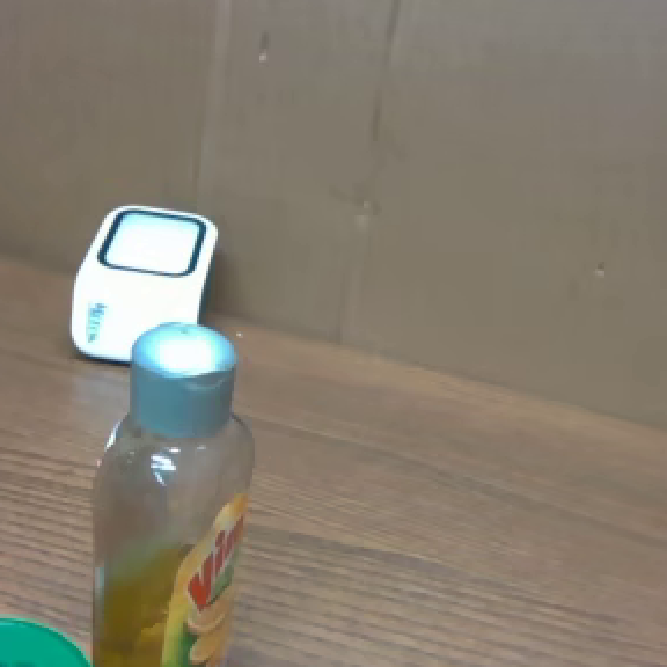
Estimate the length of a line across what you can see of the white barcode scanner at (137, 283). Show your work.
Actual size ≈ 9.0 cm
Edges: (78, 269), (200, 299)
Apparent size = √((200 - 78)² + (299 - 269)²) = 126 px
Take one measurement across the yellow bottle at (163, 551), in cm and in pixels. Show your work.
Actual size ≈ 4.3 cm
Edges: (96, 545), (234, 559)
Apparent size = √((234 - 96)² + (559 - 545)²) = 139 px
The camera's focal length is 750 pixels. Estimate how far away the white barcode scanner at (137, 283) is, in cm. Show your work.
Depth = focal length · actual size / apparent size = 750 · 9.0 / 126 = 53.6 cm
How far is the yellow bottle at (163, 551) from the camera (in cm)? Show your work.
Depth = focal length · actual size / apparent size = 750 · 4.3 / 139 = 23.2 cm
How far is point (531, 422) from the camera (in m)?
0.585
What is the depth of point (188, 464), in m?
0.223
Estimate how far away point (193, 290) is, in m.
0.546
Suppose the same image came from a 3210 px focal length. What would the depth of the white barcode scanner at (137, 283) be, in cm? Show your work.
Depth = focal length · actual size / apparent size = 3210 · 9.0 / 126 = 229.3 cm
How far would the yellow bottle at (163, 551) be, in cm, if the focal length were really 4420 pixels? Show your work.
Depth = focal length · actual size / apparent size = 4420 · 4.3 / 139 = 136.7 cm
